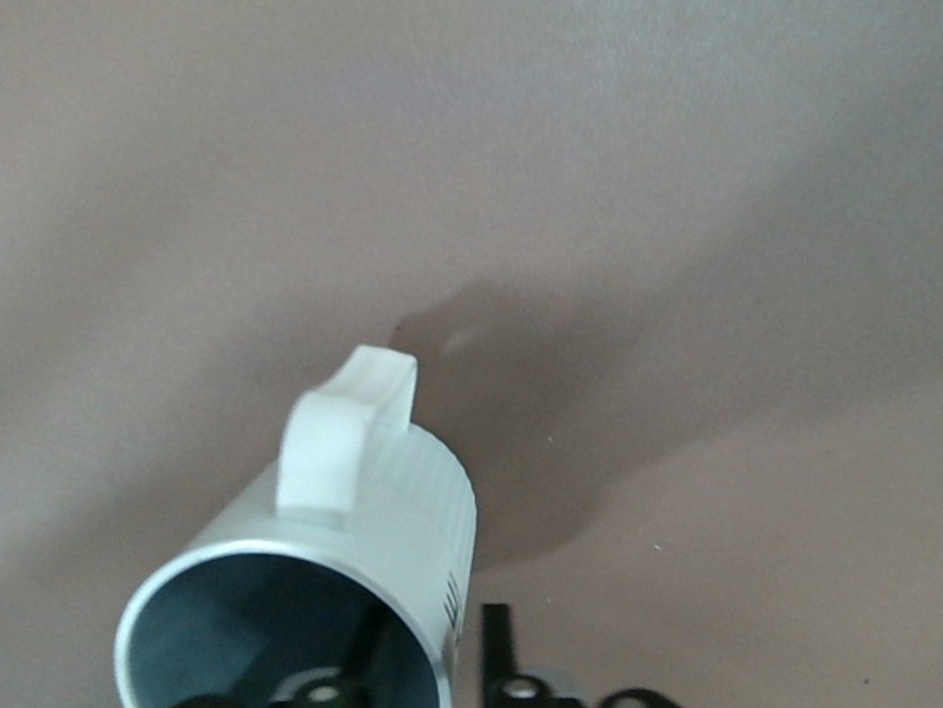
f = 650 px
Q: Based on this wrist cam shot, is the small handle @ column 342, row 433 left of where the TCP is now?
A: yes
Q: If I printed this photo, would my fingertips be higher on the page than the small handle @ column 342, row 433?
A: no
